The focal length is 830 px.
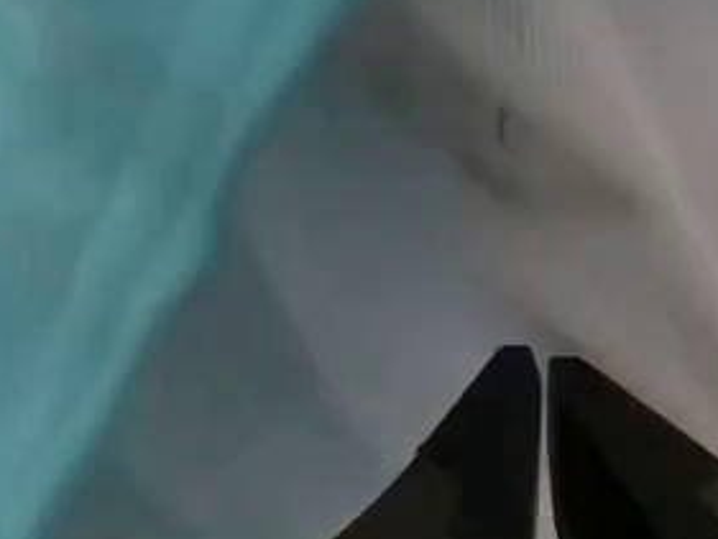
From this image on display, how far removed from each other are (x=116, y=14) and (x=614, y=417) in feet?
0.402

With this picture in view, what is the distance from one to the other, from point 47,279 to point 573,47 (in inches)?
4.32

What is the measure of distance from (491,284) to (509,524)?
0.100 m

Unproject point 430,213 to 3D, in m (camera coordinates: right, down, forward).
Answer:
(0.015, -0.011, 0.164)

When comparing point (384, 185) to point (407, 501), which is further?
point (384, 185)

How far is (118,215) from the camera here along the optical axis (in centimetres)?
16.4

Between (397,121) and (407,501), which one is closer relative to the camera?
(407,501)

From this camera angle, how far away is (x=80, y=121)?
6.42 inches

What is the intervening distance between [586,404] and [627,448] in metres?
0.011

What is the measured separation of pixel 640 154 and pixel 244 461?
0.321 feet

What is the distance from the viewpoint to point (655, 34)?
149 millimetres

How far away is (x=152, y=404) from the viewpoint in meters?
0.169

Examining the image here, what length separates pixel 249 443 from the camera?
170mm

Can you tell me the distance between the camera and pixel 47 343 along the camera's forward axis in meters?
0.169

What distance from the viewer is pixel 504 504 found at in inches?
2.58

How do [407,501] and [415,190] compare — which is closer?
[407,501]

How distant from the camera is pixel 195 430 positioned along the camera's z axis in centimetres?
17.0

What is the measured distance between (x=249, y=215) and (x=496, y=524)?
0.112m

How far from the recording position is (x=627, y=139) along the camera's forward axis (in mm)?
147

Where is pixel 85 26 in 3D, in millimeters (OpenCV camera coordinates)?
(-50, -46, 161)

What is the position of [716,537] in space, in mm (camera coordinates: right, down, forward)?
(26, 20, 59)
